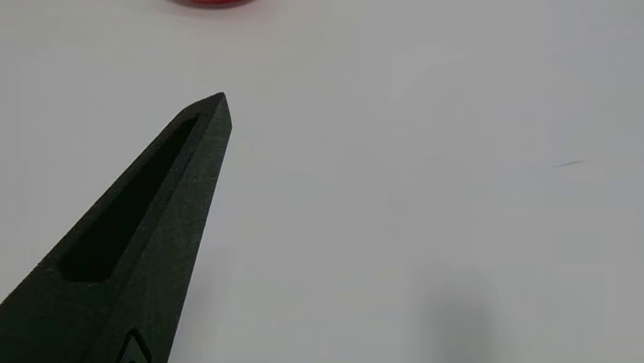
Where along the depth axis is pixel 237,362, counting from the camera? About 0.199 metres
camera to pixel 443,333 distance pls About 0.207 metres
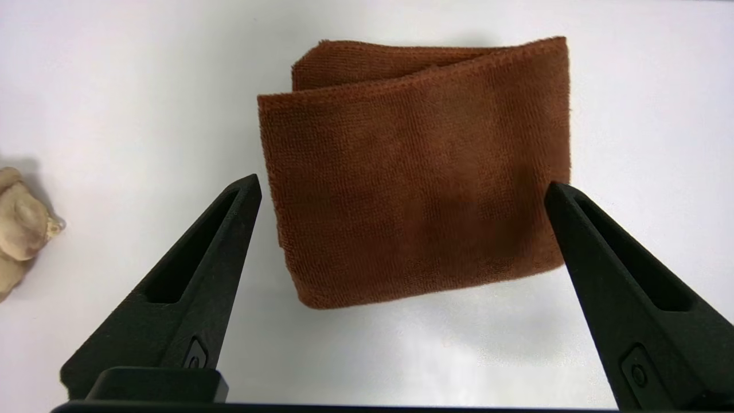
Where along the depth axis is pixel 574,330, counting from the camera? About 0.190 metres
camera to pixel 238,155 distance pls About 0.195 metres
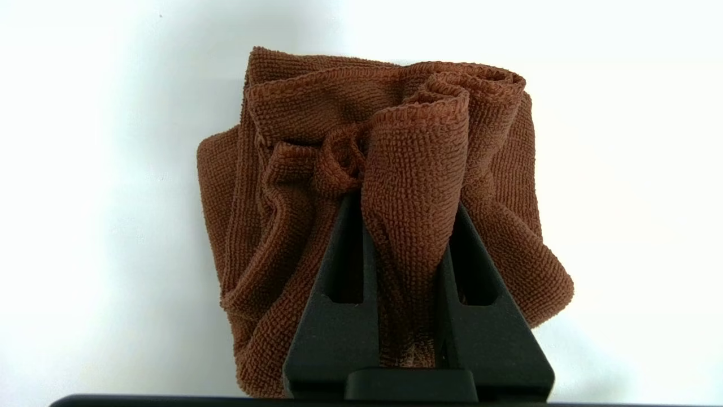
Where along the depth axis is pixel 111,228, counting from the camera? About 0.143 metres
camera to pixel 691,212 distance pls About 0.161 metres
